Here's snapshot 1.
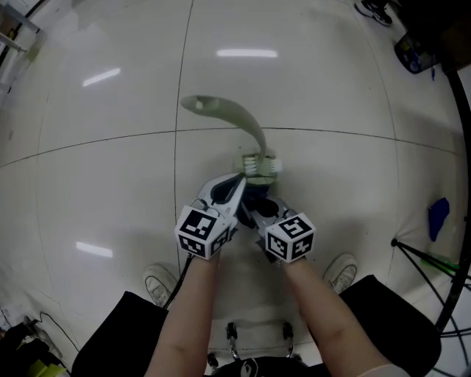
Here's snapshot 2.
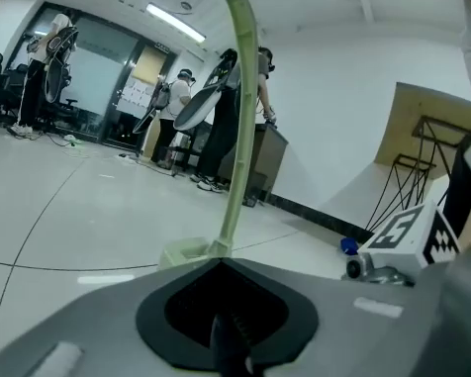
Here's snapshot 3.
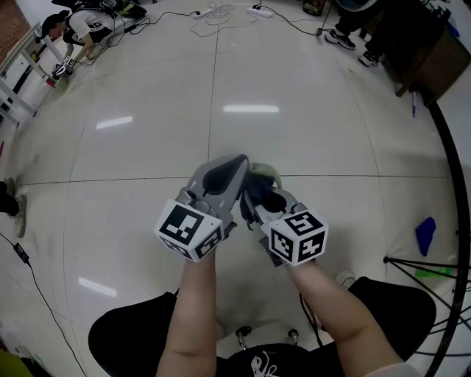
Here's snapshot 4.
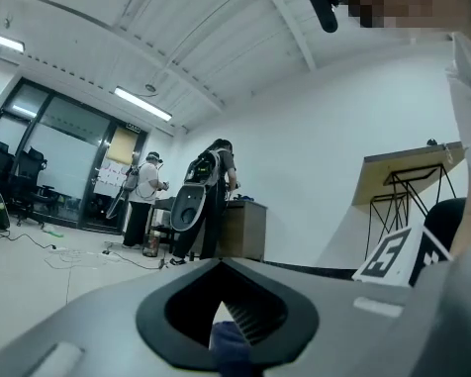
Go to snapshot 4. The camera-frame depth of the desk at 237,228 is 1.40 metres.
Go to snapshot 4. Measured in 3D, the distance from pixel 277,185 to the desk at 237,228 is 0.74 metres.
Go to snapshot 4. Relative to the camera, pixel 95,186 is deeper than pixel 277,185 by 0.43 metres.
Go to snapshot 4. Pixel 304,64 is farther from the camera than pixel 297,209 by 0.30 metres.
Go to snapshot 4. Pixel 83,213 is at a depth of 1.97 metres.
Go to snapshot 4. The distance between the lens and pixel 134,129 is 2.92 metres.
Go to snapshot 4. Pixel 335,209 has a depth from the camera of 1.34 metres.
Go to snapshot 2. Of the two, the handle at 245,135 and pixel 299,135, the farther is pixel 299,135.
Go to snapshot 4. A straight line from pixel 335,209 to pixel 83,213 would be 3.87 metres long.
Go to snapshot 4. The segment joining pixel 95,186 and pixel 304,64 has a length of 4.29 metres.
